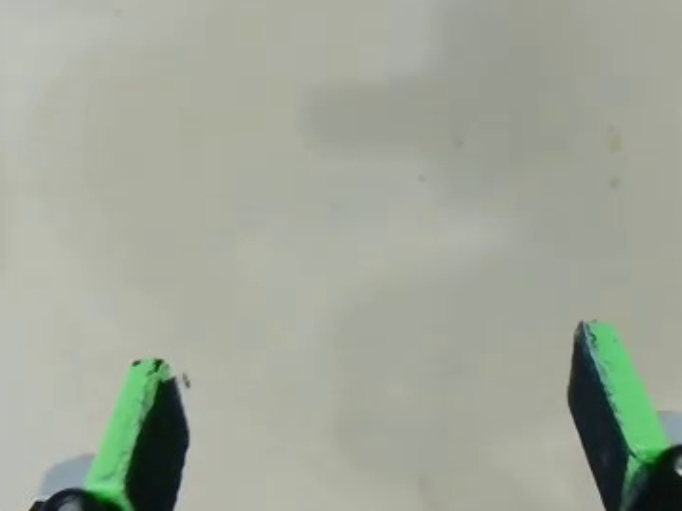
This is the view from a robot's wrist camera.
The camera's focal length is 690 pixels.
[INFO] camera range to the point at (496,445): 413 millimeters.
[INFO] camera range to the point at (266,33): 366 millimeters.
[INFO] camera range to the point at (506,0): 311 millimeters.
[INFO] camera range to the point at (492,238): 361 millimeters.
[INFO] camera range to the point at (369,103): 359 millimeters.
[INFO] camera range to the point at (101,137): 425 millimeters.
